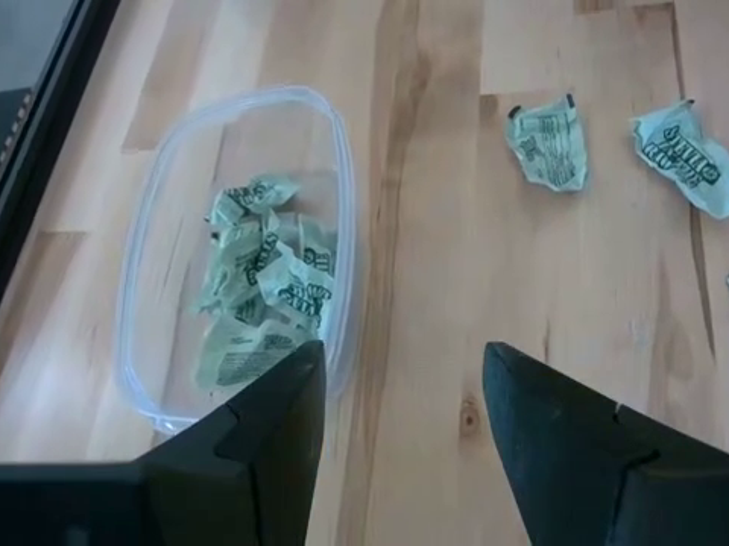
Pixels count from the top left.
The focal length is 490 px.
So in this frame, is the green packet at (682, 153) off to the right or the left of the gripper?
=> right
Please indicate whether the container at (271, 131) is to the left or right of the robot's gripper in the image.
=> left
